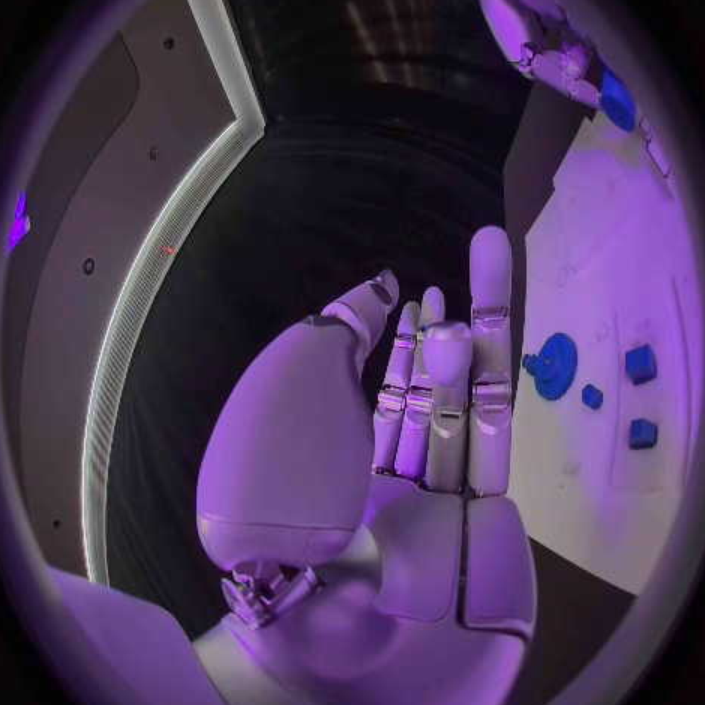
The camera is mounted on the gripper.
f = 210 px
How far is point (357, 159) located from point (215, 155)? (Unit: cm) Return JSON.

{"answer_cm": 115.3}

how about point (260, 152), is it farther than 80 cm from the camera
Return JSON.

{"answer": true}

Which is nearer in depth, point (233, 153) or point (312, 305)? Return JSON.

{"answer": "point (312, 305)"}

Relative to the camera, is point (192, 221) nearer than point (357, 159)? Return JSON.

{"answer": false}

camera to point (215, 155) distance pls
(Unit: cm) Return JSON.

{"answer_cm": 103.6}

Give the depth of point (434, 146) relative to the camera. (Unit: cm) Return JSON.

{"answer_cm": 75.0}

Please give distance of point (233, 153) from point (312, 305). (Unit: cm) Return JSON.

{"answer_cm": 143.3}

